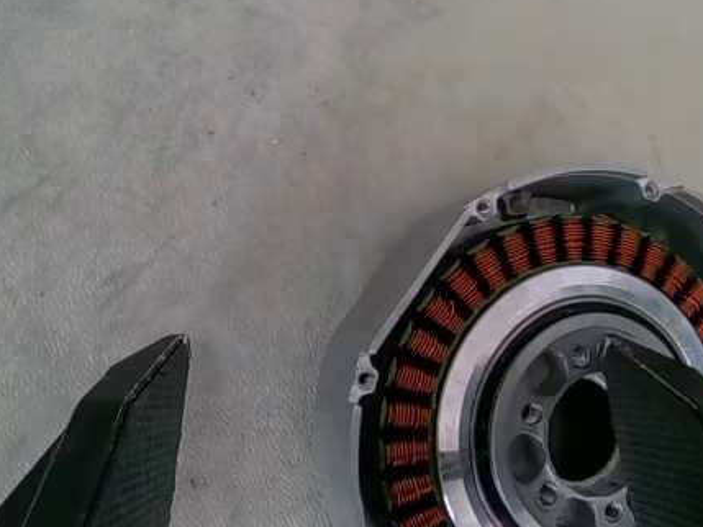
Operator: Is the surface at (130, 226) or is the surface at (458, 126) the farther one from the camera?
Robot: That's the surface at (458, 126).
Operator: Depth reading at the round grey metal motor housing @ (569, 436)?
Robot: Approximately 0.113 m.
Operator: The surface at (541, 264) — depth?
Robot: Looks like 0.111 m.
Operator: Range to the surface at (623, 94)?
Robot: Looks like 0.149 m.
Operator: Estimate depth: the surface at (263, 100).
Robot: About 0.119 m from the camera.
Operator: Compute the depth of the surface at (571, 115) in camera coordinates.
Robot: Roughly 0.144 m from the viewpoint.
